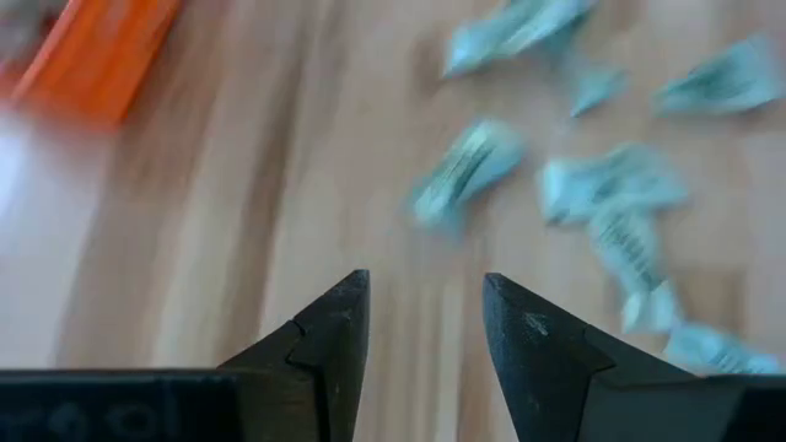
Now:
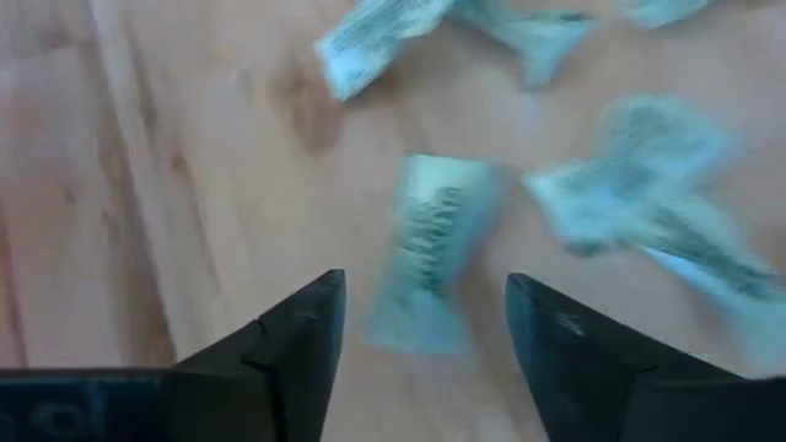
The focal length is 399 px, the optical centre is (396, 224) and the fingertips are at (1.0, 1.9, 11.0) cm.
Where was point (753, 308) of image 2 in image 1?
[643, 295]
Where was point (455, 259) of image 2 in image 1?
[470, 194]
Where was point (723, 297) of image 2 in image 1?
[628, 285]
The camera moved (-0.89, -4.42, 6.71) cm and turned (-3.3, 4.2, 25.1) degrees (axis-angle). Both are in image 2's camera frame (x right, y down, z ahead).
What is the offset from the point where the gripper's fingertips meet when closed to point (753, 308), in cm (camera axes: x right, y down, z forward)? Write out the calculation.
Match in image 1: (643, 295)
Lens distortion: small
Without the rotation = (643, 295) rotated by (3.3, -4.2, -25.1) degrees = (606, 170)
Disparity in x = 606 - 753 = -147 px
Pixels from centre = 606 - 396 = 210 px
Depth = (focal length · move right - pixels from centre · move ahead) / disparity = (399 · (-0.89) - 210 · 6.71) / (-147) = (-355.11 - 1409.1) / (-147) = -1764.21 / (-147) = 12.0 cm
Right of the camera ≈ 10.9 cm
Down from the camera ≈ 2.6 cm
From the fingertips = (right, down, depth) - fingertips = (10.9, 2.6, 12.0) - (1.0, 1.9, 11.0) = (9.9, 0.7, 1.0) cm
If I closed now, would that point be between the fingertips? no
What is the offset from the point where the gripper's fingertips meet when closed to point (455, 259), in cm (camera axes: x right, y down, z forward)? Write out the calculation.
Match in image 1: (470, 194)
Lens distortion: small
Without the rotation = (470, 194) rotated by (3.3, -4.2, -25.1) degrees = (417, 150)
Disparity in y = 150 - 259 = -109 px
Pixels from centre = 150 - 224 = -74 px
Depth = (focal length · move down - pixels from centre · move ahead) / disparity = (399 · (-4.42) - (-74) · 6.71) / (-109) = (-1763.58 - (-496.54)) / (-109) = -1267.04 / (-109) = 11.6 cm
Right of the camera = (x - centre x) · depth / focal length = (455 - 396) · 11.6 / 399 = 1.7 cm
Down from the camera = (y - centre y) · depth / focal length = (259 - 224) · 11.6 / 399 = 1.0 cm
From the fingertips = (right, down, depth) - fingertips = (1.7, 1.0, 11.6) - (1.0, 1.9, 11.0) = (0.7, -0.9, 0.6) cm
If I closed now, would that point be between the fingertips? maybe
